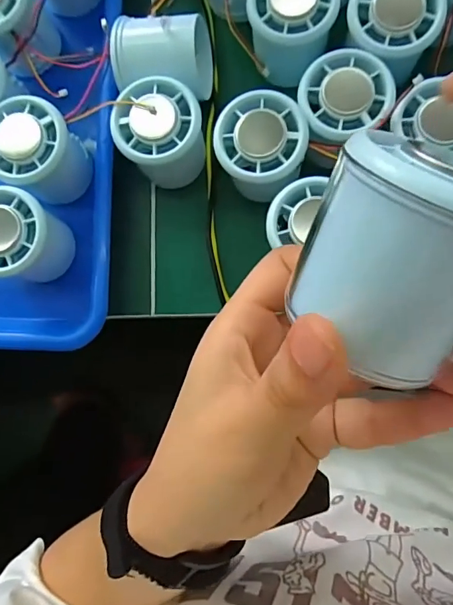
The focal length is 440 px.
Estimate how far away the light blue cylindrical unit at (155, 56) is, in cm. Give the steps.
Edges: (109, 56), (212, 57)
Actual size: about 7.0 cm
Size in pixels = sqrt((212 - 109)^2 + (57 - 56)^2) = 103 px
Depth = focal length * actual size / size in pixels = 440 * 7.0 / 103 = 29.9 cm
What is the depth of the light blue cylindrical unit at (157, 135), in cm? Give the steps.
Edges: (161, 76), (161, 188)
Actual size: about 7.7 cm
Size in pixels = 188 - 76 = 112 px
Depth = focal length * actual size / size in pixels = 440 * 7.7 / 112 = 30.2 cm
